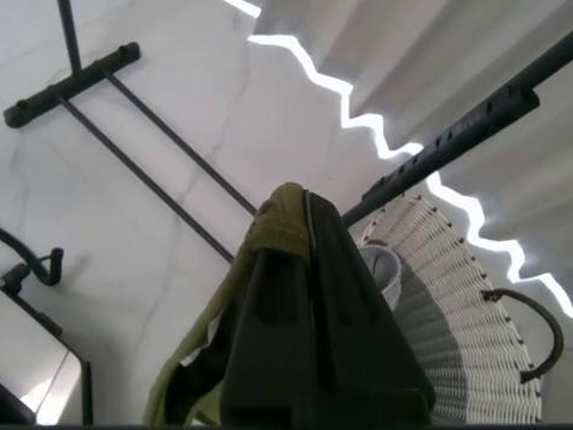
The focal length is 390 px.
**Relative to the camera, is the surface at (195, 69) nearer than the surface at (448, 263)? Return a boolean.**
False

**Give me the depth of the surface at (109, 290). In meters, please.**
0.854 metres

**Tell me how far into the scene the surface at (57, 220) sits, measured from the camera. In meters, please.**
0.865 metres

